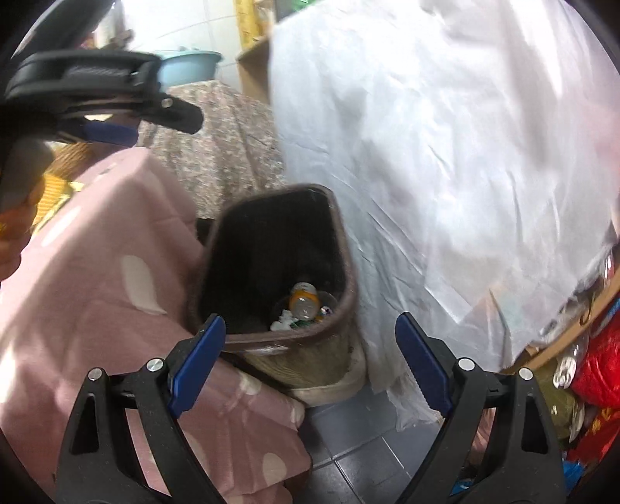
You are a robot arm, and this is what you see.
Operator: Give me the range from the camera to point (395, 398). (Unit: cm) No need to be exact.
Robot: Looks like 43 cm.
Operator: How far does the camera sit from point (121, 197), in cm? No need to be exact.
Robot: Approximately 17 cm.
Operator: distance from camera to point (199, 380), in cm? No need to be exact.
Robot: Around 8 cm.
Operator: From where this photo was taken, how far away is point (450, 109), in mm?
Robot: That's 161 mm.
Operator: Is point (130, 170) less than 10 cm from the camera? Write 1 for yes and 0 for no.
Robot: 0
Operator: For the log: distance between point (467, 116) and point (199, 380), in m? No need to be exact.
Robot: About 0.26 m, straight-line.
